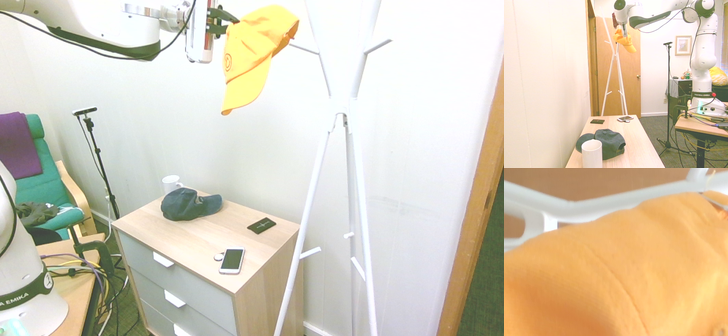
| camera range to the spot at <518, 211> | 15.5 inches |
| greater camera distance (the spot at <541, 207>, the spot at <654, 182>) | The spot at <654, 182> |
| distance from camera to the spot at <604, 177> | 71.0 inches |
| measured depth of the spot at <549, 209> | 15.3 inches |
| distance camera to the spot at <573, 210> | 15.3 inches |
| the spot at <520, 178> depth | 75.0 inches |
